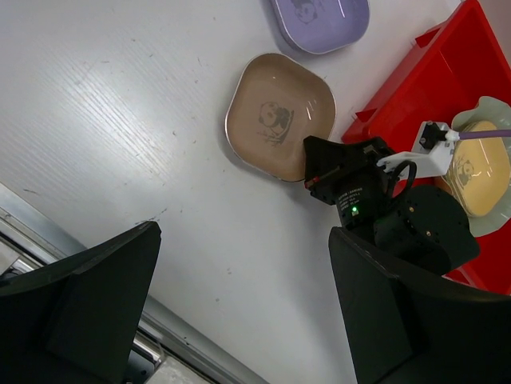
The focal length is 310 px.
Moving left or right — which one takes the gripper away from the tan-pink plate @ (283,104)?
left
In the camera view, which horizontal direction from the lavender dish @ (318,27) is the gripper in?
left
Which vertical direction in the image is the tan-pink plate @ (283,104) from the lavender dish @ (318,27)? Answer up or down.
down
